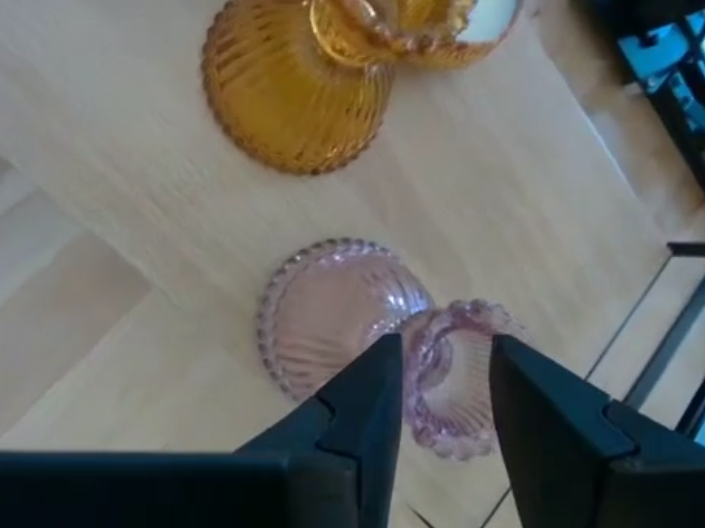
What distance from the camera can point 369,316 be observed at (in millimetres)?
205

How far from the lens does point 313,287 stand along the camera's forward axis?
0.646 feet

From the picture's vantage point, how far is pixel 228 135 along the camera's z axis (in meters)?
0.186

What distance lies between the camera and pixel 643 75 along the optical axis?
43.4 centimetres

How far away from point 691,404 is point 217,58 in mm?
585

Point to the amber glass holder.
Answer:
[298,78]

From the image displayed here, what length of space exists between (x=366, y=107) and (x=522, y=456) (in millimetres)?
125

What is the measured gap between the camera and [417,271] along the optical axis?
0.716 feet

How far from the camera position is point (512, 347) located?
9.4 centimetres

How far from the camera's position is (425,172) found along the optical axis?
218 mm

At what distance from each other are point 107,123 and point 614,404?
0.170 m

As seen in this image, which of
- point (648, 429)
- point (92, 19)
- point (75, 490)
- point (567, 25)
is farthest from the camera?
point (567, 25)

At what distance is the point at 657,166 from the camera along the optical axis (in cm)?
48.1

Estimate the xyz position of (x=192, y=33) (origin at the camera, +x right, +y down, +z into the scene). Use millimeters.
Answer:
(-55, -81, 180)

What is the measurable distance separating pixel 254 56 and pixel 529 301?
0.545ft

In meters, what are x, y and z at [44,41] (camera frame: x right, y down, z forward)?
(-0.095, -0.069, 0.164)

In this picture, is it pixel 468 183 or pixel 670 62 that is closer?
pixel 468 183

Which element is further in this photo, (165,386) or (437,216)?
(165,386)

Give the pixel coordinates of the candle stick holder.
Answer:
(361, 333)
